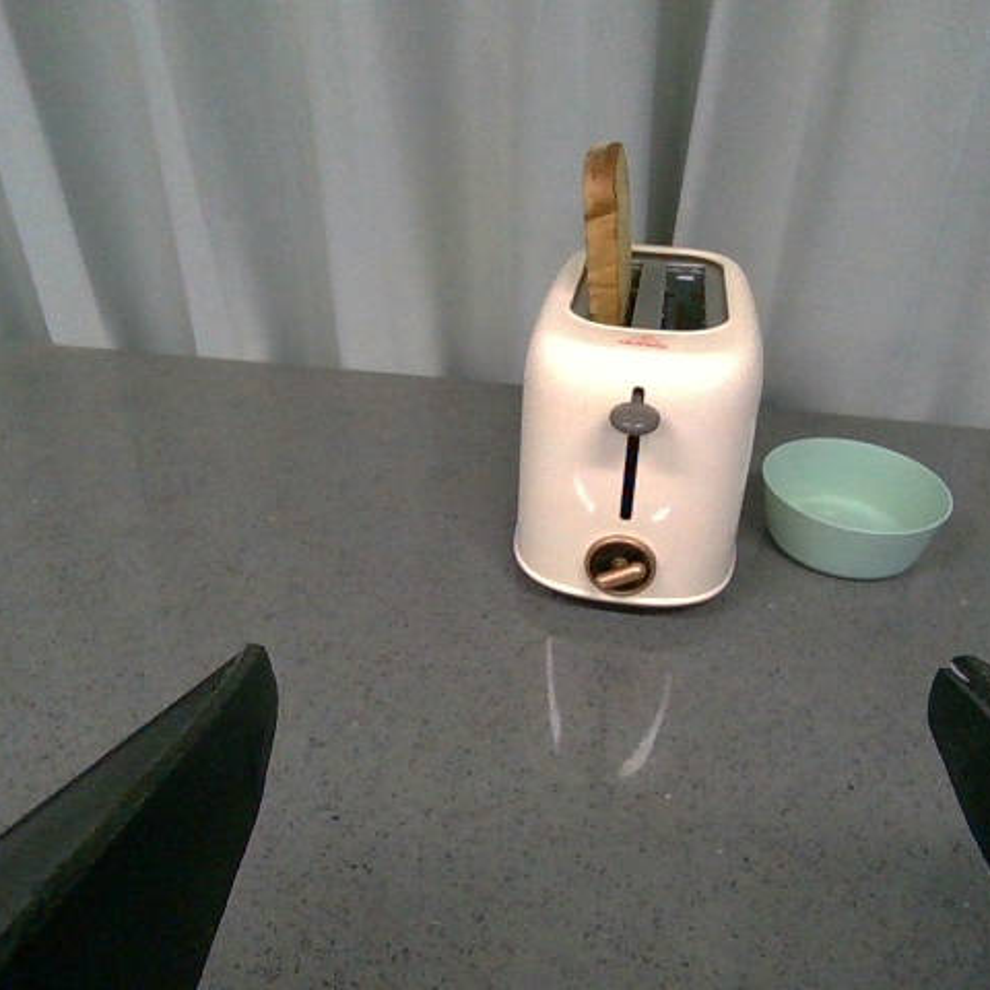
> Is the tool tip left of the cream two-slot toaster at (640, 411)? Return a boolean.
True
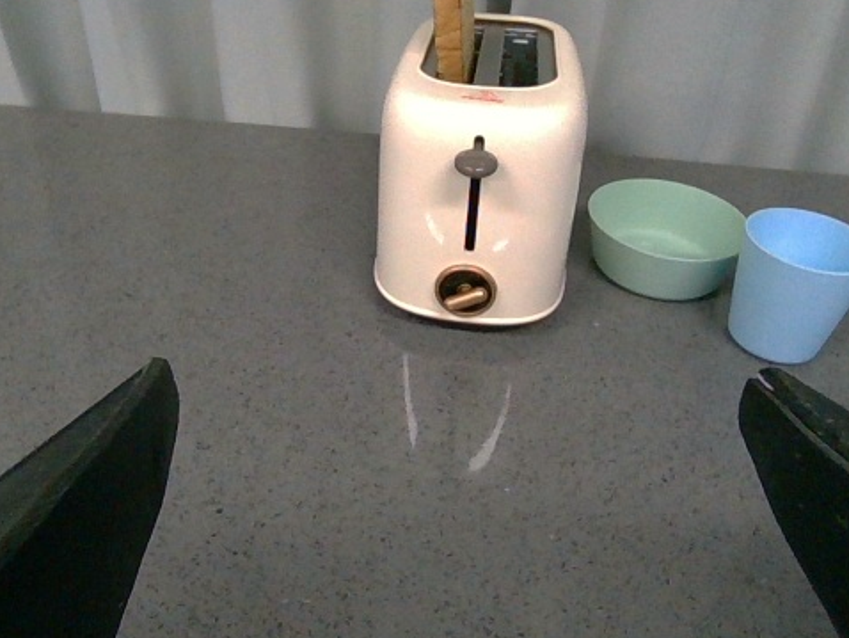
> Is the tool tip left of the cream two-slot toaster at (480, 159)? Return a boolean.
True
